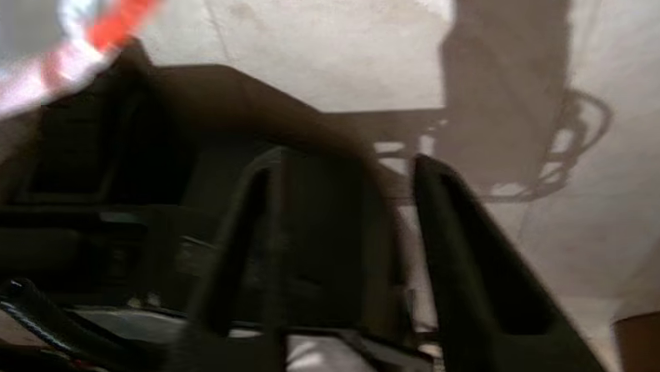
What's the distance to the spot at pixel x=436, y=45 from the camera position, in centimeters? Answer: 46.1 centimeters
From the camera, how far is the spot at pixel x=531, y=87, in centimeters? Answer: 49.5 centimeters
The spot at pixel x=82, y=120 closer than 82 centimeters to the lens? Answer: yes
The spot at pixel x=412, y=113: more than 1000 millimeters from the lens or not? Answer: no
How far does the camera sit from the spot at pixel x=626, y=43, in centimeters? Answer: 44.7 centimeters
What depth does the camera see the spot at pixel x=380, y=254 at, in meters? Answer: 0.558 meters
